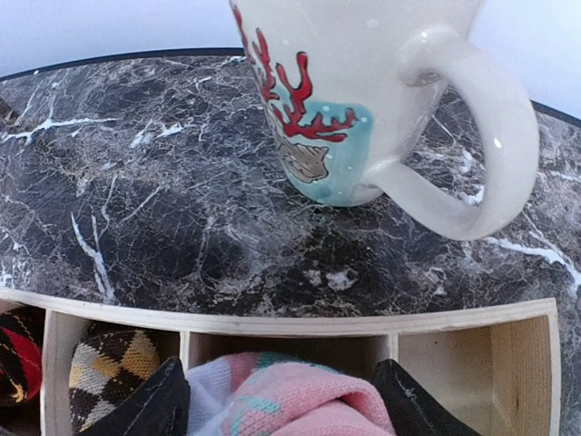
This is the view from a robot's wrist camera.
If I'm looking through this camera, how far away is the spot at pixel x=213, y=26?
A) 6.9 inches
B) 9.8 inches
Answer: B
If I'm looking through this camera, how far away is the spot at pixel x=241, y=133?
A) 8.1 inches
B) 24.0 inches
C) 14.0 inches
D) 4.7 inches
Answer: A
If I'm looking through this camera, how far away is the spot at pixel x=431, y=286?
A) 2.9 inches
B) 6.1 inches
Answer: B
